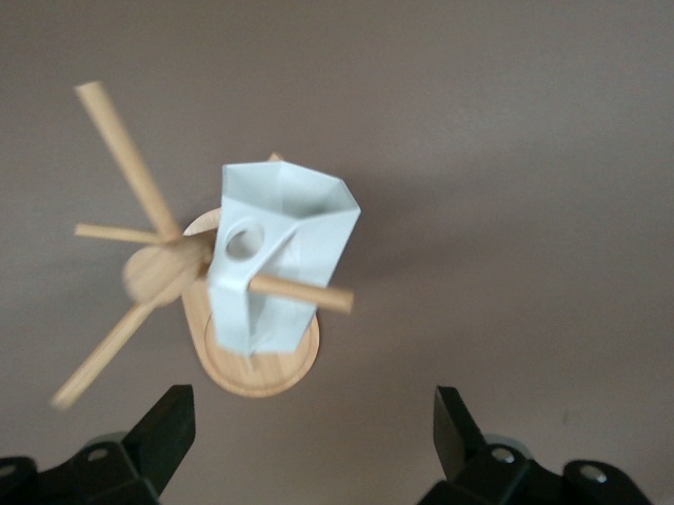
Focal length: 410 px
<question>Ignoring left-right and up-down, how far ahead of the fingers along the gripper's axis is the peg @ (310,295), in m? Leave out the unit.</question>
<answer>0.032</answer>
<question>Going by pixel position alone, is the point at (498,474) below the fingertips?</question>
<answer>yes</answer>
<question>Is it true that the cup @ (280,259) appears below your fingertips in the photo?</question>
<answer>no</answer>
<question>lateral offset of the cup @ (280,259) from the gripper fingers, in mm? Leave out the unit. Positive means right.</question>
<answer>-19</answer>
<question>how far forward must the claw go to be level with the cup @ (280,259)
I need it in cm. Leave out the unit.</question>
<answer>4.0</answer>
